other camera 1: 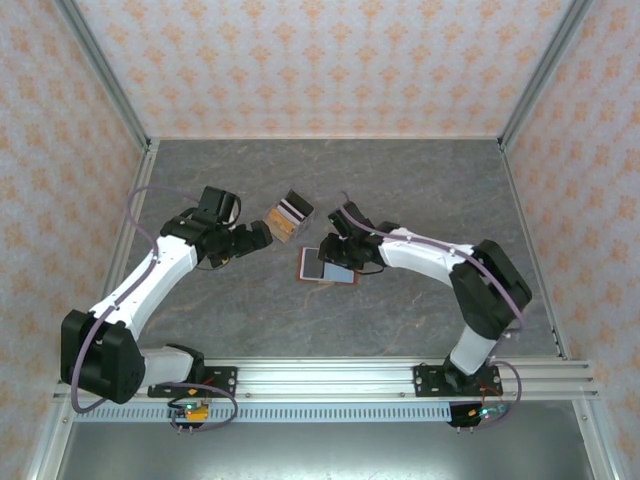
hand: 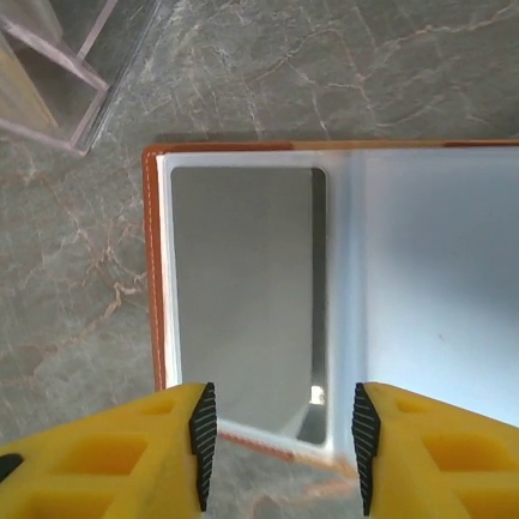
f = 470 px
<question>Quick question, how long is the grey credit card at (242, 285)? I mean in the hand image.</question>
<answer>8.5 centimetres.</answer>
